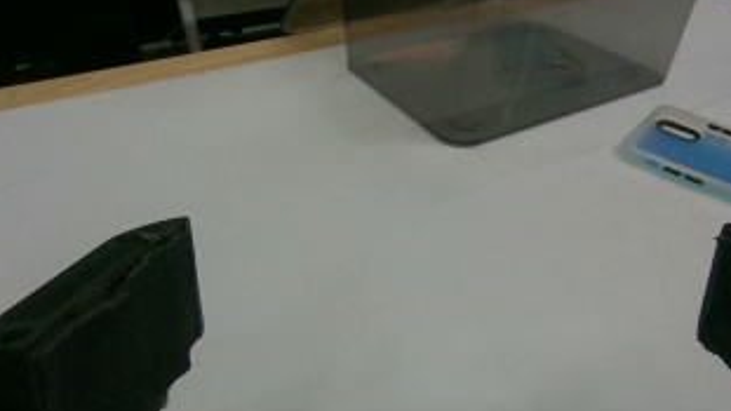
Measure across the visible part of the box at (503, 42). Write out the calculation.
Actual size ≈ 25.2 cm
Endpoints: (349, 42), (678, 42)
Size in the image = 678 - 349 = 329 px
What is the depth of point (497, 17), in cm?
28.3
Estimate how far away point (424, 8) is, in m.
0.306
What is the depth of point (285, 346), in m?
0.213
